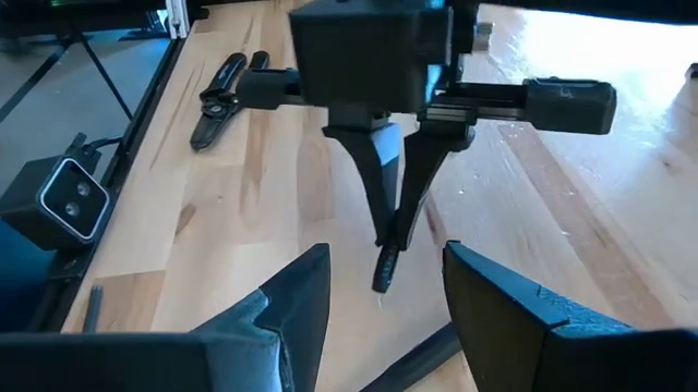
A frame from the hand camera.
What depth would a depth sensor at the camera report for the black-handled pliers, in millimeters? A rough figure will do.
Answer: 337mm
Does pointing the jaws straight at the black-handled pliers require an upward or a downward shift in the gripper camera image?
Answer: up
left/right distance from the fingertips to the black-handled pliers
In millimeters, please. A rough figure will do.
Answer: 139mm left
